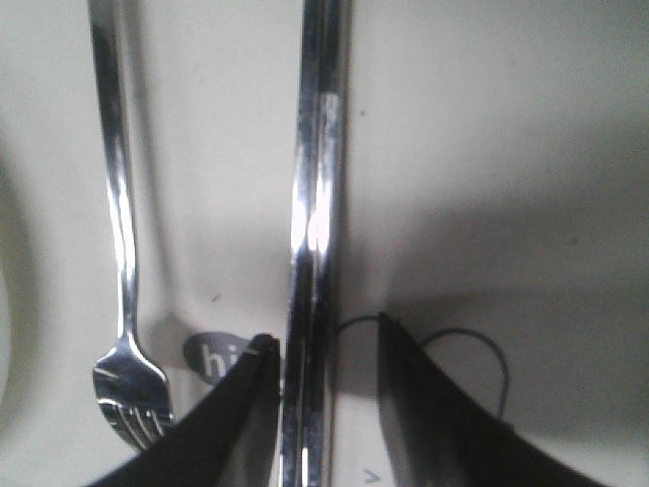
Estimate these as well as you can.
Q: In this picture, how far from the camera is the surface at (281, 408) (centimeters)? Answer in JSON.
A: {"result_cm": 13.4}
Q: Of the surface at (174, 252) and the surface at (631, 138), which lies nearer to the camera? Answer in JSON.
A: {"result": "surface at (631, 138)"}
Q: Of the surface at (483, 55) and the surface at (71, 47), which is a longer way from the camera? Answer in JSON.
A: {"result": "surface at (71, 47)"}
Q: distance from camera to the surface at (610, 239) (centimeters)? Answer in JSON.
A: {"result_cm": 10.8}
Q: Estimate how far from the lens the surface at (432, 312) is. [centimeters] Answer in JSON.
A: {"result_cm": 12.3}
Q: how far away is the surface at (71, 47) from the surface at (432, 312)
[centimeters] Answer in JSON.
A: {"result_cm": 11.5}
